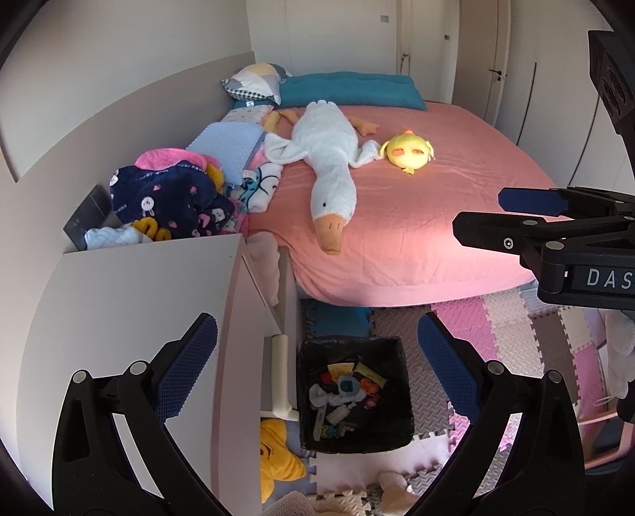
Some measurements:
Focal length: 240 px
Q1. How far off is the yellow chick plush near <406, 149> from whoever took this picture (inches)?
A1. 34.0 inches

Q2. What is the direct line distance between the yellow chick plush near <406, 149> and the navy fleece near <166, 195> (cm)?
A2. 84.1 centimetres

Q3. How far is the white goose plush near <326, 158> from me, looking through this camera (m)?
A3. 0.802 metres

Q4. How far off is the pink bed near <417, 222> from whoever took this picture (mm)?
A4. 734 millimetres

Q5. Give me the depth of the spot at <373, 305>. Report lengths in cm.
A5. 96.8 centimetres

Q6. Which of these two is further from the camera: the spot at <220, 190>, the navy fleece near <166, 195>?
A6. the spot at <220, 190>

